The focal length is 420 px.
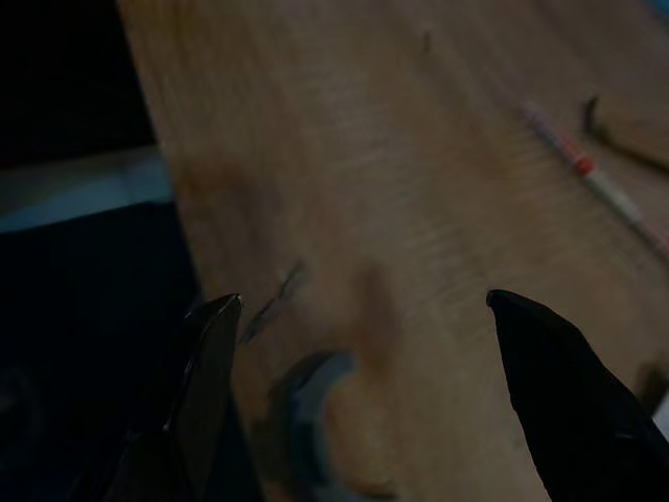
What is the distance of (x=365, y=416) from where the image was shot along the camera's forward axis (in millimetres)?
162

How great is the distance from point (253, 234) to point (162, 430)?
12.3cm

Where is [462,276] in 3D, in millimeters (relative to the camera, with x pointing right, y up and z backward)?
(62, -15, -207)

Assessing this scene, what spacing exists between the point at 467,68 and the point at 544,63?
6.8cm

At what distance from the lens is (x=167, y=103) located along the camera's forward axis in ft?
0.66

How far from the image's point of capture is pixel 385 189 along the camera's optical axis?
0.22 metres

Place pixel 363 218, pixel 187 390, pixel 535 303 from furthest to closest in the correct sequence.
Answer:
pixel 363 218
pixel 535 303
pixel 187 390

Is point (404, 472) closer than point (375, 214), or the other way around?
point (404, 472)

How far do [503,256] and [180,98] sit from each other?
178mm

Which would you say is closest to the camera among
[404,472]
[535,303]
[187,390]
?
[187,390]

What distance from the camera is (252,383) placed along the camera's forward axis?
0.15 metres

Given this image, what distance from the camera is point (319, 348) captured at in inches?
6.67

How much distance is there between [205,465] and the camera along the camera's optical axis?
0.08 metres

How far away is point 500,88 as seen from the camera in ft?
0.91

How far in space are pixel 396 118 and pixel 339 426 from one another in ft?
0.54

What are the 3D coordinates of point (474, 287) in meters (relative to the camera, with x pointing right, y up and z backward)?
(0.067, -0.020, -0.206)

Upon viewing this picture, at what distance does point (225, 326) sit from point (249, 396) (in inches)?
2.57

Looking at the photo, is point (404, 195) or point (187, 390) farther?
point (404, 195)

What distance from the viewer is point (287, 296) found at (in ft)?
0.58

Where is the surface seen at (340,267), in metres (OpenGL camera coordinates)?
(0.002, -0.010, -0.190)

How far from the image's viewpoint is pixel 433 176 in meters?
0.23

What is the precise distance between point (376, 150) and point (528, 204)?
0.304 feet
